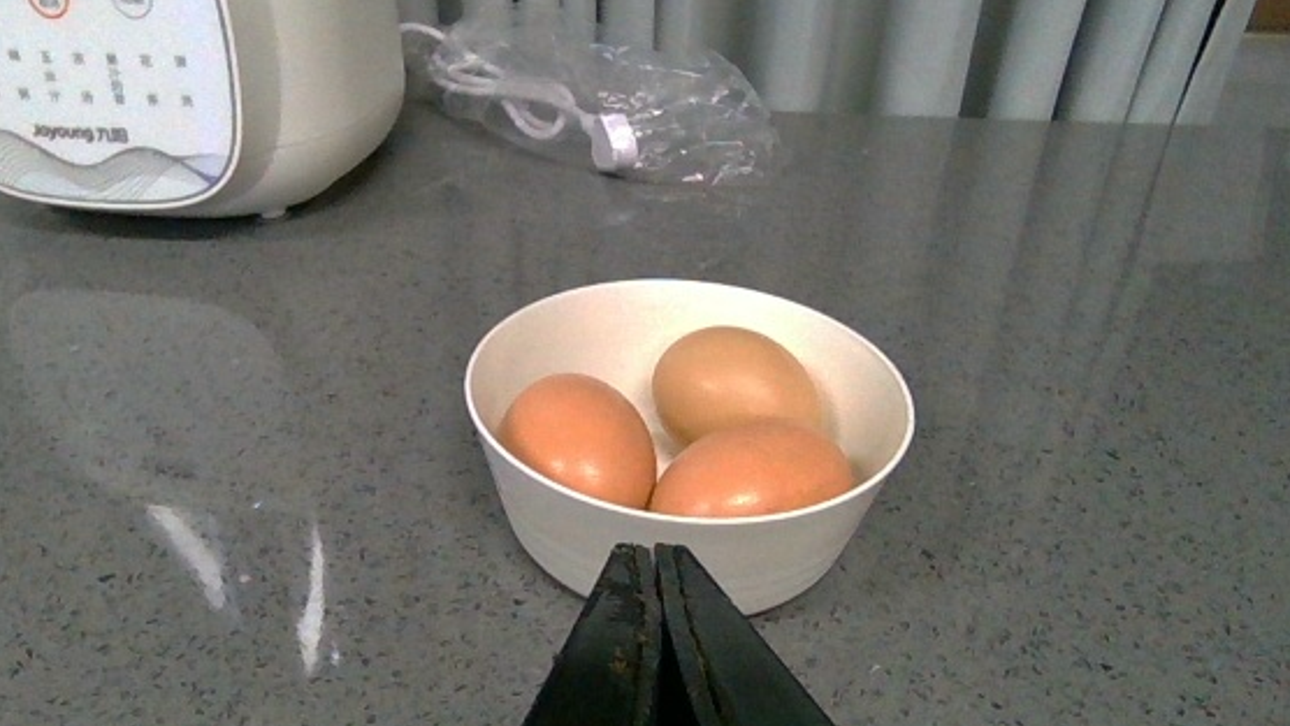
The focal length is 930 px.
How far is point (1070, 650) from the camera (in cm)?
23.2
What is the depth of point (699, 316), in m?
0.300
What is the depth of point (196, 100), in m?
0.397
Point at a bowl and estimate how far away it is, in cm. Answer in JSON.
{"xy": [606, 330], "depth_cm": 30.0}
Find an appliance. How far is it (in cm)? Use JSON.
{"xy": [147, 3], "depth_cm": 37.6}
